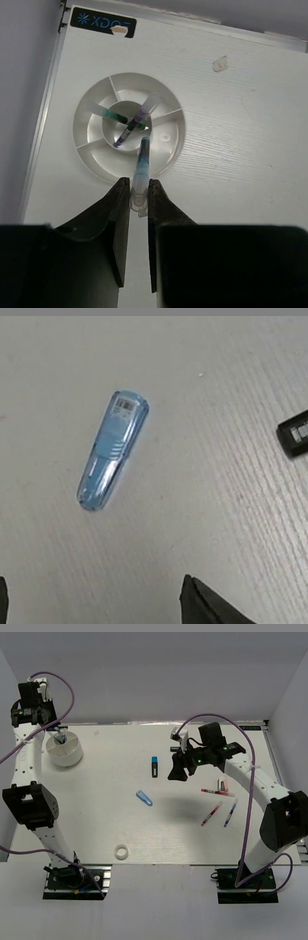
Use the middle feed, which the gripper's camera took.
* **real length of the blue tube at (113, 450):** 9 centimeters
